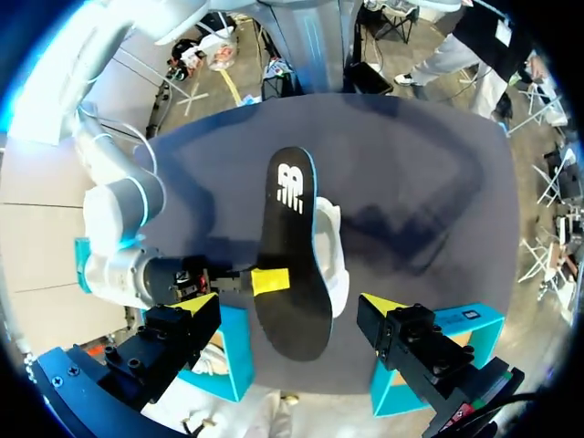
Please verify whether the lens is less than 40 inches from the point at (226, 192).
yes
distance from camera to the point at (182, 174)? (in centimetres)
58.9 centimetres
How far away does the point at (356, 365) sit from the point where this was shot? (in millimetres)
446 millimetres
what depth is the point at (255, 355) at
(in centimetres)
51.7 centimetres
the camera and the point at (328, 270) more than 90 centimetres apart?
no
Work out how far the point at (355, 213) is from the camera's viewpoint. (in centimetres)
46.3 centimetres
